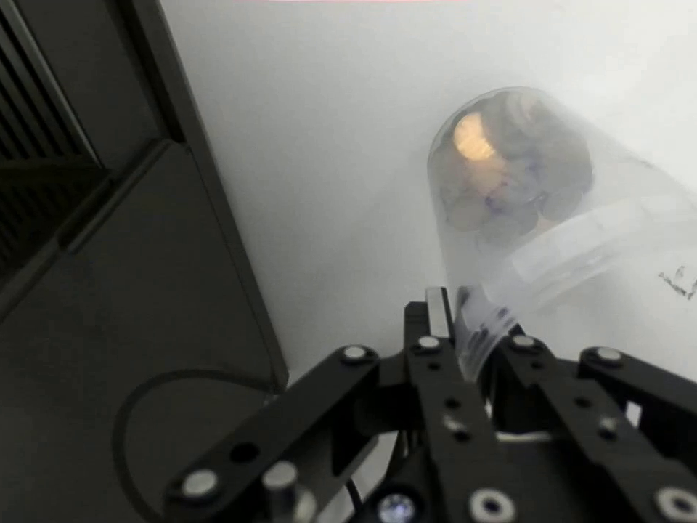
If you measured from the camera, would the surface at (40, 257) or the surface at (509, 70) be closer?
the surface at (40, 257)

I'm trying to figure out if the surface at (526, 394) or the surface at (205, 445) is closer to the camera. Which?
the surface at (526, 394)

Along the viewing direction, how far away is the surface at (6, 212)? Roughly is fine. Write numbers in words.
twenty-two centimetres

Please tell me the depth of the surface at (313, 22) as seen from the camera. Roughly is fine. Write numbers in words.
twenty-two centimetres

